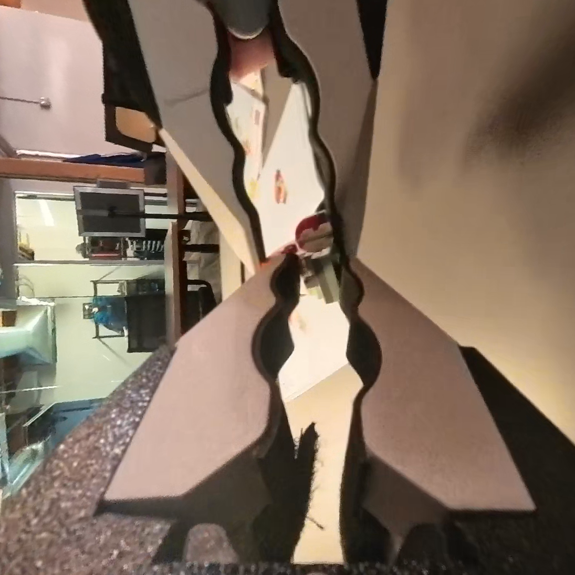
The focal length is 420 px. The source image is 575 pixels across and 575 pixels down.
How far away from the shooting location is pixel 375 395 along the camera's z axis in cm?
8.0

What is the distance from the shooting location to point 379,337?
0.10 metres

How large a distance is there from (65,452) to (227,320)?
0.143 ft

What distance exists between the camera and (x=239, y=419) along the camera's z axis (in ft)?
0.25

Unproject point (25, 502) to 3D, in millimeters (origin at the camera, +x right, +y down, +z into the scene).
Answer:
(-39, 33, 65)

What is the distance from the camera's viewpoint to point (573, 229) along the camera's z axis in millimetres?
133

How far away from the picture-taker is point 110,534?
60mm

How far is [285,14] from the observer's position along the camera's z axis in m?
0.14

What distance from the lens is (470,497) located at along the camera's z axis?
0.06 metres

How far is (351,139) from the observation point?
0.480ft

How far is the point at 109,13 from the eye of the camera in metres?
0.14

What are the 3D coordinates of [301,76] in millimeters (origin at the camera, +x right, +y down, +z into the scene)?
(6, -76, 158)

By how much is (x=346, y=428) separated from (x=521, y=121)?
21.8cm

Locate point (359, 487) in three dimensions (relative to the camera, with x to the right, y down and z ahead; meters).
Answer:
(0.014, 0.037, 0.076)
